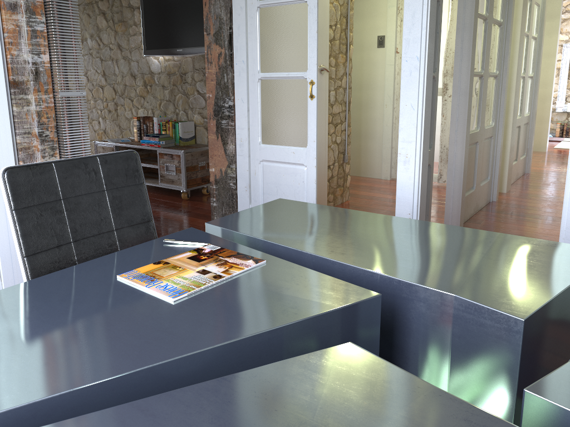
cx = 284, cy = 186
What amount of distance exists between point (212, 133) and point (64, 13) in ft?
5.39

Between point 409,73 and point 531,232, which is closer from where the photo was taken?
point 409,73

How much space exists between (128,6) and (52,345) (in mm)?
5335

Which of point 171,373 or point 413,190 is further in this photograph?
point 413,190

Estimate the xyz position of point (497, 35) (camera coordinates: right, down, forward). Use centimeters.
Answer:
(187, -132, 433)

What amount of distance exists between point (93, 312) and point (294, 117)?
2.16 m

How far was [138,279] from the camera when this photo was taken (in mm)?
1181

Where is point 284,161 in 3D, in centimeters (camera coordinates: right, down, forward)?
(0, -15, 310)

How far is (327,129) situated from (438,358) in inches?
126

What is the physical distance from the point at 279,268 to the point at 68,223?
0.61m

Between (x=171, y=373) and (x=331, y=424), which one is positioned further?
(x=171, y=373)

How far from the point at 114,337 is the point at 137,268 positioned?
34 cm

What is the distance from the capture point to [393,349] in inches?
48.6

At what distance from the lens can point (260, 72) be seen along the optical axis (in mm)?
3110

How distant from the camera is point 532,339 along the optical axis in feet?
3.39

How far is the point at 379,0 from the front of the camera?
5.47 m

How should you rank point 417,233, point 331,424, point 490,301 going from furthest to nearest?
point 417,233 > point 490,301 > point 331,424

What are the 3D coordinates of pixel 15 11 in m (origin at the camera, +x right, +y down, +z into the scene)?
(-0.96, -0.62, 1.75)

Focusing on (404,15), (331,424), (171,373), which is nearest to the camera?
(331,424)

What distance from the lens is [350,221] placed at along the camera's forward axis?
1.69 meters

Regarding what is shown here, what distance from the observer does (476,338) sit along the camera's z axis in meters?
1.07

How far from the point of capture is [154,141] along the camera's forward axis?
4890 millimetres

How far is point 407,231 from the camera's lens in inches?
61.6
